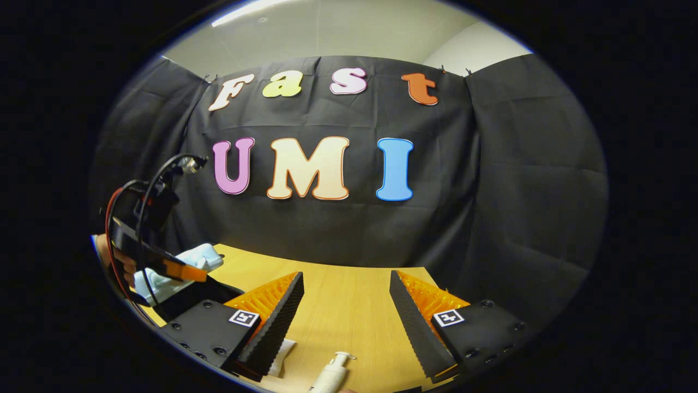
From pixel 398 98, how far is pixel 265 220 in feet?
3.17

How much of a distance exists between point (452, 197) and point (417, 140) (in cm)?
34.7

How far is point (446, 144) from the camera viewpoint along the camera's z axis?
718mm

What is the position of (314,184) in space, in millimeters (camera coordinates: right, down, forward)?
(-148, -86, 765)

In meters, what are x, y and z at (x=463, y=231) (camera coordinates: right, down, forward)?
(0.598, 0.172, 0.757)

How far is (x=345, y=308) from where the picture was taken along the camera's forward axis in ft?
1.47

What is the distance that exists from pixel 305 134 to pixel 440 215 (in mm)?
770

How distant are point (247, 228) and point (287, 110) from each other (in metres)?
0.72

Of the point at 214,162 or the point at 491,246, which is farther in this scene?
the point at 214,162

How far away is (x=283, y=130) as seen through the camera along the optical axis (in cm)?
74.8

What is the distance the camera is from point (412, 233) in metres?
0.76

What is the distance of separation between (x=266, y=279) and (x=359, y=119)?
2.920ft

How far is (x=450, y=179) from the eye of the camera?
0.72m

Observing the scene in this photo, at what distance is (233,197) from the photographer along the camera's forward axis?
770mm

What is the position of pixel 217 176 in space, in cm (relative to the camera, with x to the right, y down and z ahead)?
(-71.3, -15.9, 75.2)

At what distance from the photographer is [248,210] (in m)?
0.78

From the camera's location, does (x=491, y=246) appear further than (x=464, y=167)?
No

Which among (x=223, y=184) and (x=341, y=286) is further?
(x=223, y=184)

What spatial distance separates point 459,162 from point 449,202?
23.3 cm

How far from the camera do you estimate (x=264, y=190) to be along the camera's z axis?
0.76 m

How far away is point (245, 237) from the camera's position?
2.612 ft
